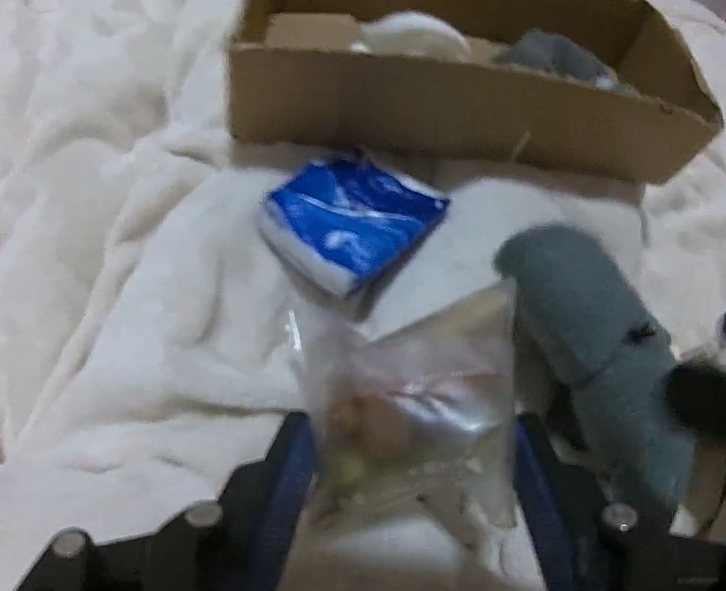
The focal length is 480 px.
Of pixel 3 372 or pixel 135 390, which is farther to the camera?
pixel 3 372

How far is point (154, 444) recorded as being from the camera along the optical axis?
5.99 inches

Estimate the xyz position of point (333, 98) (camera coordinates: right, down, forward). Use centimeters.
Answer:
(-1.4, -8.5, 19.4)

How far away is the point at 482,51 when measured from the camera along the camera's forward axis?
270mm

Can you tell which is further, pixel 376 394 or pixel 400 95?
pixel 400 95

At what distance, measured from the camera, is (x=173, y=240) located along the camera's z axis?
195 millimetres

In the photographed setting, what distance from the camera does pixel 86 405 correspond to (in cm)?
16.2

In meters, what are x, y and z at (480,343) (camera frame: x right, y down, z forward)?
(0.029, 0.012, 0.115)

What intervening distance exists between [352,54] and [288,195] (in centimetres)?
6.3

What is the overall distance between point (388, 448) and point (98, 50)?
341mm

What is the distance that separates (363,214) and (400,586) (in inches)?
5.53

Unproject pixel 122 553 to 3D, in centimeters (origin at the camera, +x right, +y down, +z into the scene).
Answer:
(-4.5, 4.6, 6.9)

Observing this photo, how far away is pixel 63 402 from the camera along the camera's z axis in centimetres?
16.6

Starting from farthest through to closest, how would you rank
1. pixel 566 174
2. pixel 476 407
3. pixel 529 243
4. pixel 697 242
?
pixel 697 242 > pixel 566 174 > pixel 529 243 > pixel 476 407

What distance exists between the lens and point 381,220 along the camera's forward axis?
7.71 inches

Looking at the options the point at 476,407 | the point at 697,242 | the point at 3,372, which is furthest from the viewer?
the point at 697,242

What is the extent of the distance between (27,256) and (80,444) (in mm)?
114

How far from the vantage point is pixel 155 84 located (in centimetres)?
27.0

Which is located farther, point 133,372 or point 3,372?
point 3,372

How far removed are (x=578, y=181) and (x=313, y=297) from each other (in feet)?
0.516

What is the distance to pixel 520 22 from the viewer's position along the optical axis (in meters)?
0.265

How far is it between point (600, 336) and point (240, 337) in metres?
0.128

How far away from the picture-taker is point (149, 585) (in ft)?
0.188
